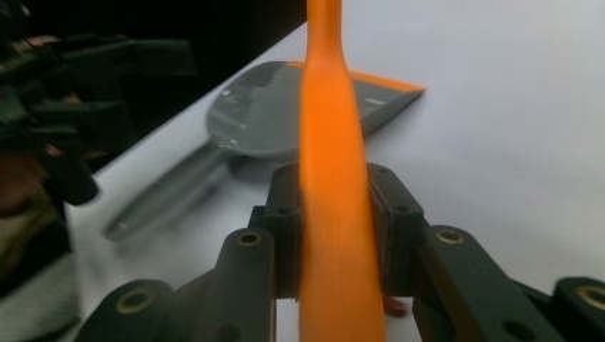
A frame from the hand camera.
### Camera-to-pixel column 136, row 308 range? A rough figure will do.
~55 mm.

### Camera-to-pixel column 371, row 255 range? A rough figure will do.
~78 mm.

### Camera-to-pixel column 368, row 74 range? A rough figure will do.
~301 mm.

